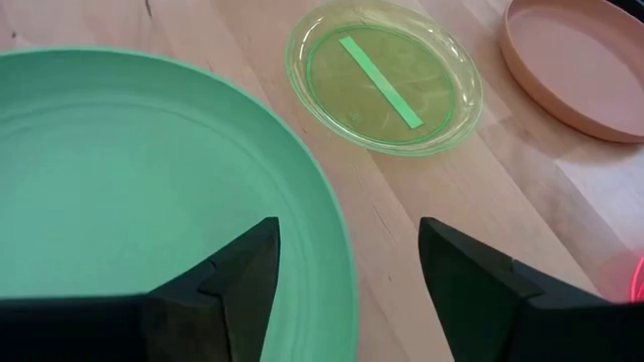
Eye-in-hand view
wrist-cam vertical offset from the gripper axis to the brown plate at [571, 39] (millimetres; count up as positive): +76
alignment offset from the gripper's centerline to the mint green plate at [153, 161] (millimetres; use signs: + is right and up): -108, +1
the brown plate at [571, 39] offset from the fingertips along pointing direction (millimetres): 271
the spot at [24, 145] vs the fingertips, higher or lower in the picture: higher
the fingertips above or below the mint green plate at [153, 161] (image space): below
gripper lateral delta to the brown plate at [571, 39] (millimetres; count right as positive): +247
